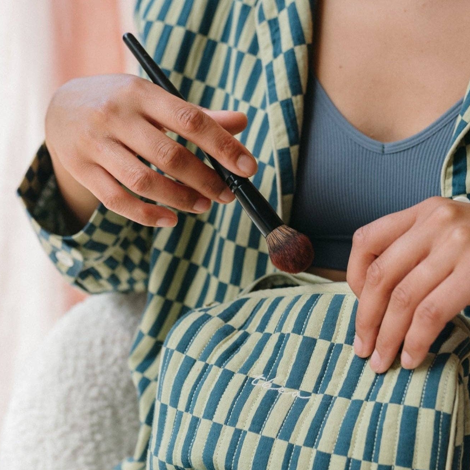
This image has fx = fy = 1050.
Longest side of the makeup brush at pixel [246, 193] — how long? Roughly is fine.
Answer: I'd say 0.18 metres.
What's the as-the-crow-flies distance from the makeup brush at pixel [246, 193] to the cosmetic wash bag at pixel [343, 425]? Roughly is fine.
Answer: It's about 0.16 metres.
